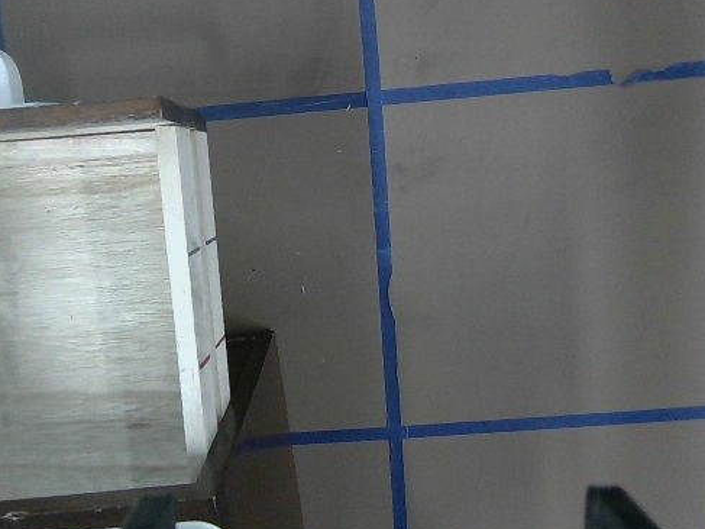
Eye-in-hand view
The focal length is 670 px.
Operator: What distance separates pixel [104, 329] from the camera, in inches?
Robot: about 14 in
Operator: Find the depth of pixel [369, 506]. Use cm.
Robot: about 51 cm
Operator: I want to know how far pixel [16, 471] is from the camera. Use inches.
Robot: about 14 in
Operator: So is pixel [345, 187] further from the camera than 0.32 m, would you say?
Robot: yes
